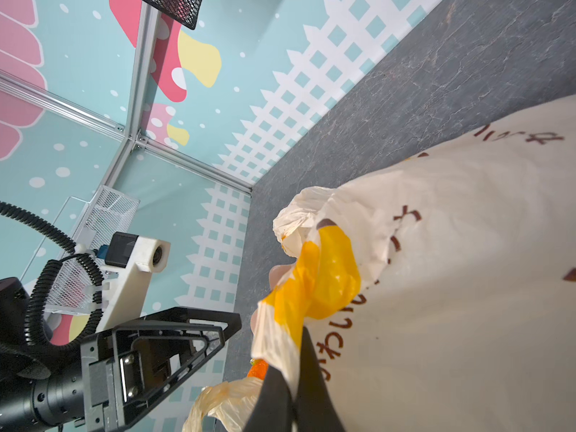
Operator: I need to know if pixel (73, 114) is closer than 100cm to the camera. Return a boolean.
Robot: True
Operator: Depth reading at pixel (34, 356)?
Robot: 20.6cm
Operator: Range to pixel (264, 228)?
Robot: 71.9cm
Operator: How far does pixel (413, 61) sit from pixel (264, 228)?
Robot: 51.1cm
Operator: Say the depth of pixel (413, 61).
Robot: 41.1cm
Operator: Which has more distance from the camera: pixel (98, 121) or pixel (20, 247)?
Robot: Pixel (98, 121)
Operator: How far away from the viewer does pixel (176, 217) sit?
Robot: 79.5cm
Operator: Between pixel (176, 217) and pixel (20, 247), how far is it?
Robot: 34.0cm
